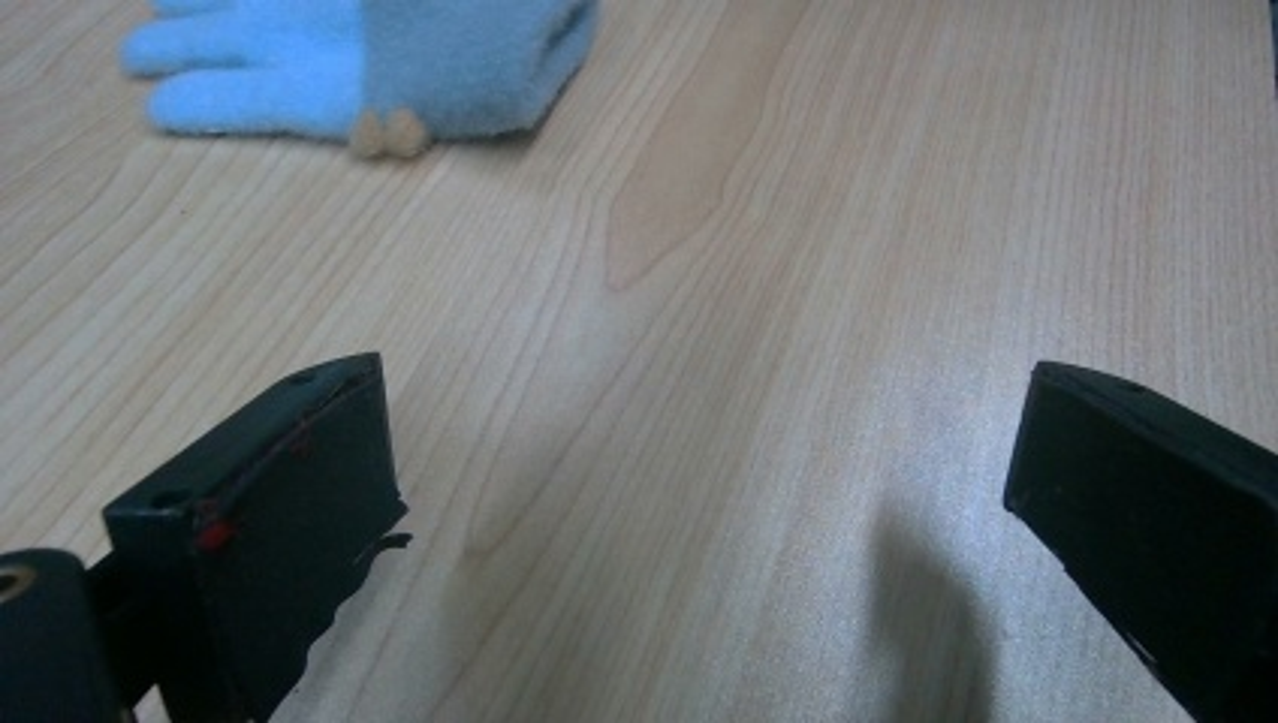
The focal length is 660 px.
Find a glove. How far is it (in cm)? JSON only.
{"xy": [375, 73], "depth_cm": 15.8}
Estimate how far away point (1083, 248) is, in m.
0.14
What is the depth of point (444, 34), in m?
0.15
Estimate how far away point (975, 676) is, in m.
0.10
